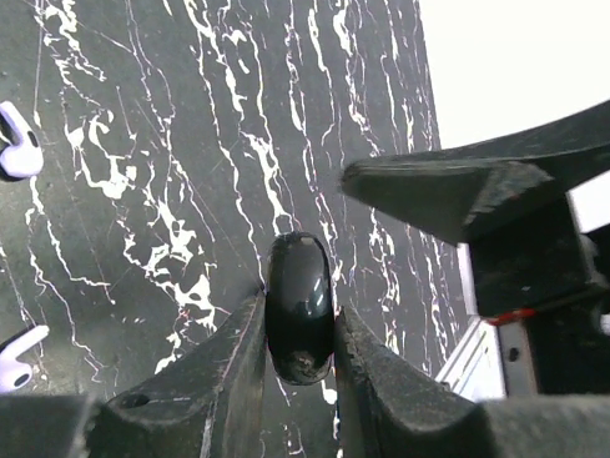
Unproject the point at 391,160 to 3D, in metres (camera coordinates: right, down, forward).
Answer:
(0.032, -0.025, 0.183)

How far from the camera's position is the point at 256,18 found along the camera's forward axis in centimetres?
36.7

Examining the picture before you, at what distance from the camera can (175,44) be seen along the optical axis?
299 millimetres

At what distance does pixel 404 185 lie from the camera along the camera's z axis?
7.31 inches

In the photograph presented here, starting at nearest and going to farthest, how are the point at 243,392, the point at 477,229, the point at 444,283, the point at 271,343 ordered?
the point at 243,392
the point at 271,343
the point at 477,229
the point at 444,283

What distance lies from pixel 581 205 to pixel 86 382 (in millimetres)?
635

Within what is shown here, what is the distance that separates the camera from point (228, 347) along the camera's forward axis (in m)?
0.102

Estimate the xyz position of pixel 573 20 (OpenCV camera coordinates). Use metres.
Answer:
(0.328, -0.254, 0.602)

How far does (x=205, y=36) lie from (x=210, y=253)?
14.1cm

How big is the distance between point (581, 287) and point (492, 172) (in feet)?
0.178

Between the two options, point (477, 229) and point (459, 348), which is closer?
point (477, 229)

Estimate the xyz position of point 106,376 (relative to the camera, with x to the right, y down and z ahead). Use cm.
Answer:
(-10.0, 7.4, 24.2)

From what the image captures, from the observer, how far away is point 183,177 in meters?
0.296

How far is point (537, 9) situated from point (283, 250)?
0.625 metres

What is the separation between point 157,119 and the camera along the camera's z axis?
283mm

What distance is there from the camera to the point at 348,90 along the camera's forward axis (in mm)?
477

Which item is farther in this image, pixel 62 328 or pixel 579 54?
pixel 579 54

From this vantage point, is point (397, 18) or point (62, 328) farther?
point (397, 18)

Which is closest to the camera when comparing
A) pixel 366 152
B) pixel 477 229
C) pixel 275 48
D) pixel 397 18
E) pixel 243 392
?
pixel 243 392

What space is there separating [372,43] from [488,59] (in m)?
0.221

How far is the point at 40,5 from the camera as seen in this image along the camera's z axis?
0.761ft

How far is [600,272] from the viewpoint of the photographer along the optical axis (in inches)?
7.38

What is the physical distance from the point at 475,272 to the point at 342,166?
0.833 feet
